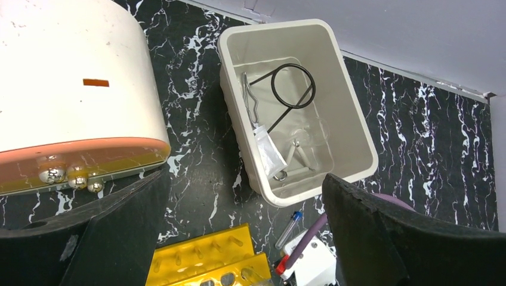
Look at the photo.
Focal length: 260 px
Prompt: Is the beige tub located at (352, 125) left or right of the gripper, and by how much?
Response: About 18.7 cm to the right.

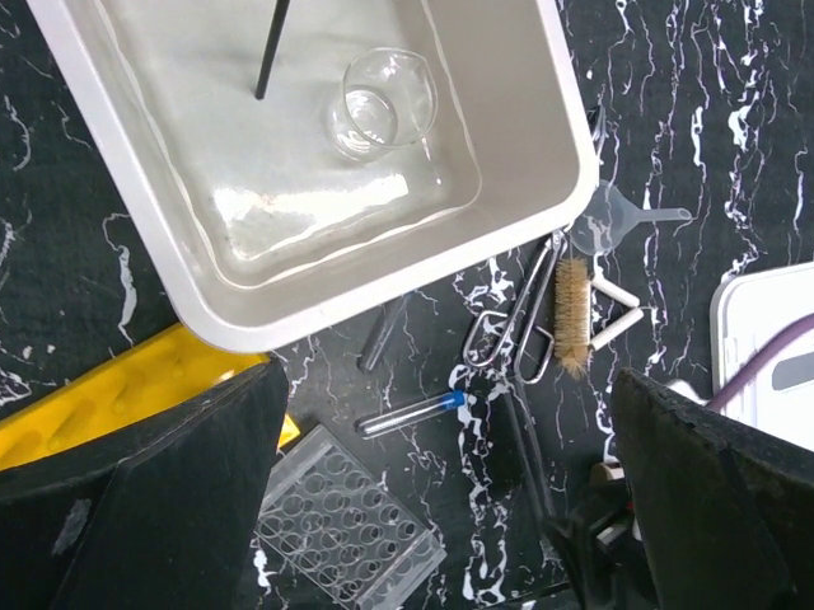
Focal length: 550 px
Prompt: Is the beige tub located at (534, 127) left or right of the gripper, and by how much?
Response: About 4.7 cm to the right.

